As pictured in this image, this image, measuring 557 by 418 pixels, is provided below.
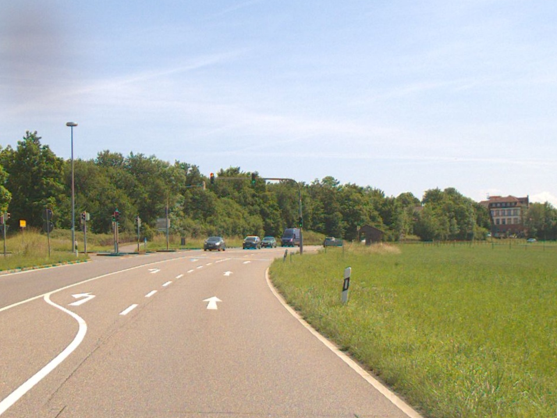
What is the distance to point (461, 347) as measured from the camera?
40.7 ft

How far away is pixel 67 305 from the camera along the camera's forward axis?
21.1 meters

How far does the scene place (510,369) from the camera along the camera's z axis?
33.8 feet

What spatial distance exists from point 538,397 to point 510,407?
0.89 meters

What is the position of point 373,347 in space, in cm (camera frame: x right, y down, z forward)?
(124, 174, 1248)

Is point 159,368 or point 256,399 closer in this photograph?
point 256,399

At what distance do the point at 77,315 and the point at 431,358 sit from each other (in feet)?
31.9

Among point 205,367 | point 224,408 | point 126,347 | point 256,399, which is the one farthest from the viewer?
point 126,347

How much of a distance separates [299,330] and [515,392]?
8.09 metres

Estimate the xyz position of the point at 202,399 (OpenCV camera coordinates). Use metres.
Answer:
(-0.74, 1.78, 9.14)

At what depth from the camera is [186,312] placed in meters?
20.2

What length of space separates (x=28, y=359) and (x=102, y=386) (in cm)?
231

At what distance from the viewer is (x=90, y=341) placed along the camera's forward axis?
45.8 ft

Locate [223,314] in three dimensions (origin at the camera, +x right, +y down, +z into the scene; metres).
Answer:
(-1.17, 2.13, 19.87)

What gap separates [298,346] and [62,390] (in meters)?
5.42

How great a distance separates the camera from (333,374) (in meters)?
11.2

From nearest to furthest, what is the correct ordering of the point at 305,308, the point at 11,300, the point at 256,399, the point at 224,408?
the point at 224,408, the point at 256,399, the point at 305,308, the point at 11,300

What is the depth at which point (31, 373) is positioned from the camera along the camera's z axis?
1046cm

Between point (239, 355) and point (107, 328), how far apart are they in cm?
415

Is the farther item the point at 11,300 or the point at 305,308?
the point at 11,300

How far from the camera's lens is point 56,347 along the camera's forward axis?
13.0 metres

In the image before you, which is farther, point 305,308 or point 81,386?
point 305,308

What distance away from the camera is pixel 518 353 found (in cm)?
1207
